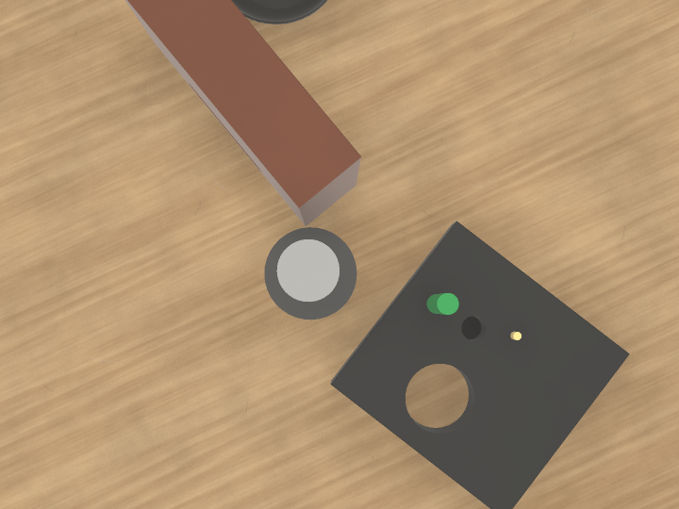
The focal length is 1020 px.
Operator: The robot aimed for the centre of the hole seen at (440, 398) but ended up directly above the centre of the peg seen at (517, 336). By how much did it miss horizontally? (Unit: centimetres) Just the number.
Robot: 5.9
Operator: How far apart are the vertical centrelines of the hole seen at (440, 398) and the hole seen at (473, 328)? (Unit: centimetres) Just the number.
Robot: 4.7
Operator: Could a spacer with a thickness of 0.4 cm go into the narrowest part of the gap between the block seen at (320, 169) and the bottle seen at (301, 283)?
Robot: Yep
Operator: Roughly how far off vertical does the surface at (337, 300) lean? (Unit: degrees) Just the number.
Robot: 20
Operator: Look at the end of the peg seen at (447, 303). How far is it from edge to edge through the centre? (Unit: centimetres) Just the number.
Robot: 1.2
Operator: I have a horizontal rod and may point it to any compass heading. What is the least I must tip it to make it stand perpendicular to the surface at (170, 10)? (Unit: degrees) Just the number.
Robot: 90
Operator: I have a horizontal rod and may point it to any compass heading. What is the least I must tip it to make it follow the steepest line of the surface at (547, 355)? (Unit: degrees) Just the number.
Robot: 0
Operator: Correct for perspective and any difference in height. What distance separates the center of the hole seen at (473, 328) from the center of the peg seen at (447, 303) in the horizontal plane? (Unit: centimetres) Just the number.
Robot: 2.7
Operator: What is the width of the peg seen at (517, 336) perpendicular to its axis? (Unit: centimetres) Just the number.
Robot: 0.5
